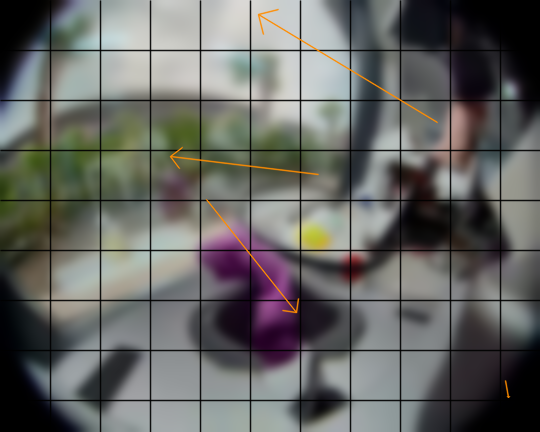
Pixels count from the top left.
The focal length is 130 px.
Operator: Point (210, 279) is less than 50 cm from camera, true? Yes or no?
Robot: Yes.
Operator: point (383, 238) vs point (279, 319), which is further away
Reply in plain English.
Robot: Point (383, 238), I'd say.
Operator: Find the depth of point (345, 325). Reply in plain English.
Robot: 4.1 cm or so.
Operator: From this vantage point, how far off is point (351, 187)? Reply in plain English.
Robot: About 88.3 cm from the camera.
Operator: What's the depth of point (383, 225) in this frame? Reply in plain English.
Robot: That's 12.2 cm.
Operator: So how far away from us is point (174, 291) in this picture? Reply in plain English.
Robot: About 22.2 cm.
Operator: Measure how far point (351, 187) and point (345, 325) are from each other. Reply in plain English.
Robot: Around 106.4 cm, point to point.
